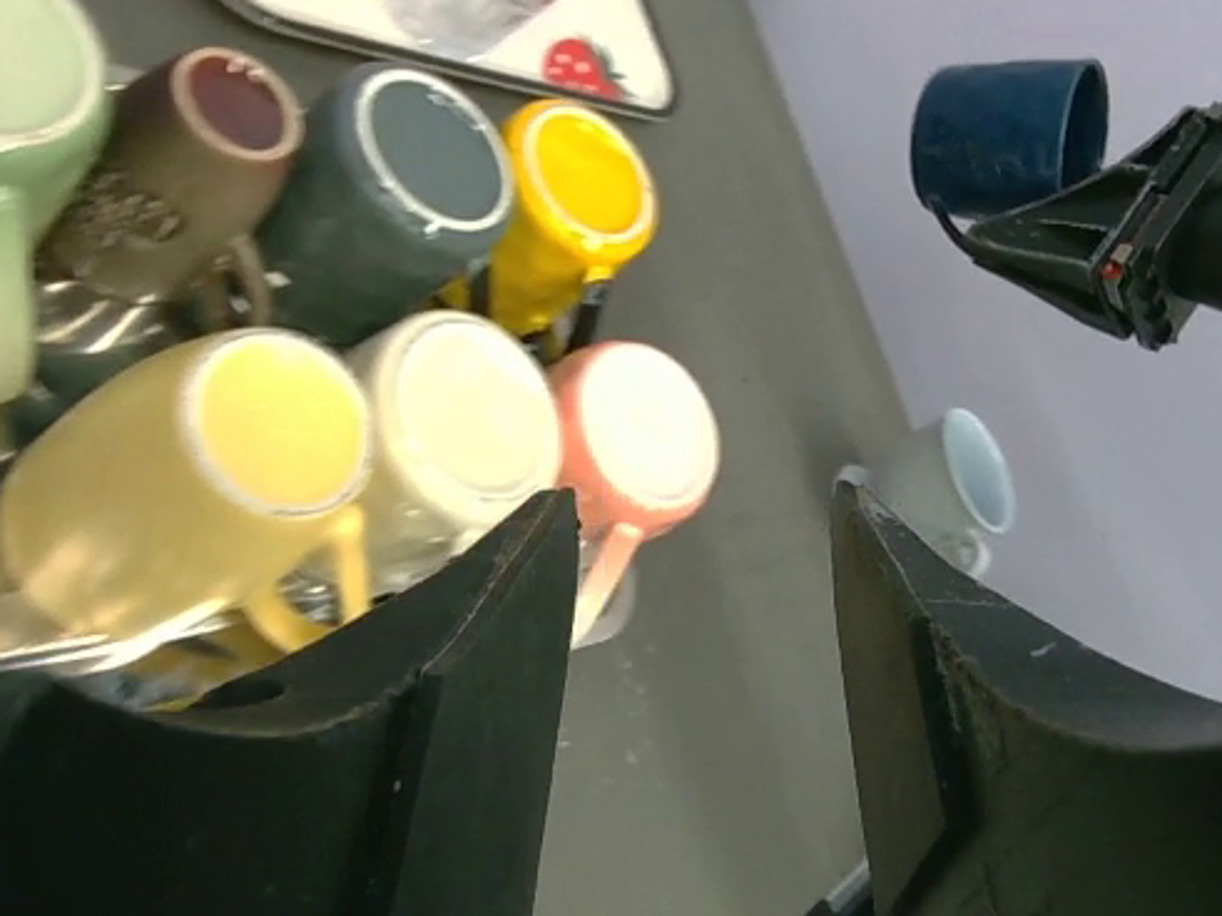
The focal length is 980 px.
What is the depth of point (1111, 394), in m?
0.78
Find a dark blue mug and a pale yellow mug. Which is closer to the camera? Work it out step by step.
Dark blue mug: at (1011, 133), depth ≈ 49.4 cm
Pale yellow mug: at (165, 509), depth ≈ 25.3 cm
Compare the depths: 25.3 < 49.4
Closer to the camera: pale yellow mug
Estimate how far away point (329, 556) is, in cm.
29.0
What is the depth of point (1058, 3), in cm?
78.3
